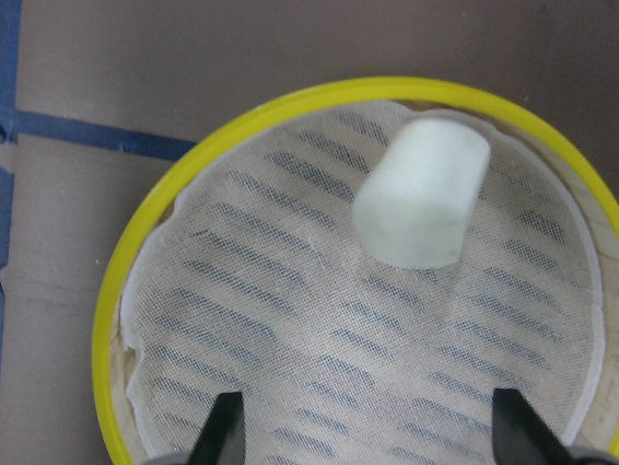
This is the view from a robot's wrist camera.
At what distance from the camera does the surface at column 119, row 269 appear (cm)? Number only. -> 17.9
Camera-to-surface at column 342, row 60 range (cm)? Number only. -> 22.7
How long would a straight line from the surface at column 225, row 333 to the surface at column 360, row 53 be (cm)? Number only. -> 13.8
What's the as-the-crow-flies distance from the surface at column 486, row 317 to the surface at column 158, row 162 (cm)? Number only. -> 16.5
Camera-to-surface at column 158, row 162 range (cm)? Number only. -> 23.1
